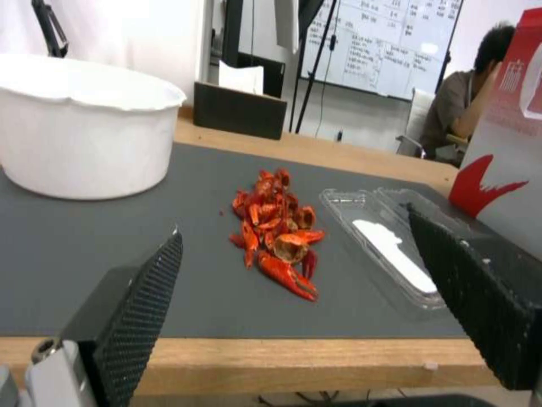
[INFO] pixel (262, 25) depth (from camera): 2549 mm
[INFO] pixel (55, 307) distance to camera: 203 mm
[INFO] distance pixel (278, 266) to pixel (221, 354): 92 mm
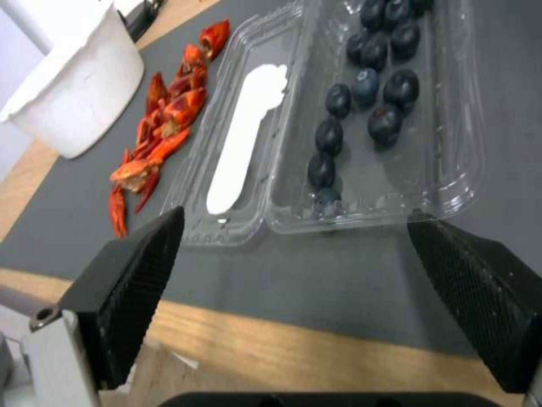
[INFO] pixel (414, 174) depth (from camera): 153 mm
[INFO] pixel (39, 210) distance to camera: 442 mm
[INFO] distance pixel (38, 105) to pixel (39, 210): 141 mm
